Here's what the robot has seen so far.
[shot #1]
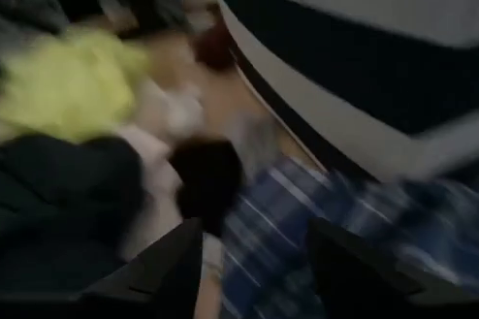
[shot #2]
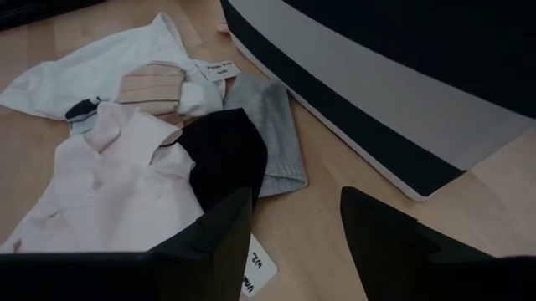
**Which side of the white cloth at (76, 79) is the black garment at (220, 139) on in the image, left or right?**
right

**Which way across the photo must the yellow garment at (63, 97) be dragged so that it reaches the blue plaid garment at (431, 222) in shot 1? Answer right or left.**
right

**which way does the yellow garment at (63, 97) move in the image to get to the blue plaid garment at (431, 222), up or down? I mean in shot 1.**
down

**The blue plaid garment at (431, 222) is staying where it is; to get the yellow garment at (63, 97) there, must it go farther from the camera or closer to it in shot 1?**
closer

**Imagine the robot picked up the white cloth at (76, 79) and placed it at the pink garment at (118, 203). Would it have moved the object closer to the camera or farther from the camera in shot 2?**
closer

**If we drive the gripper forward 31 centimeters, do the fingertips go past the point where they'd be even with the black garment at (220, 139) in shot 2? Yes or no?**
yes

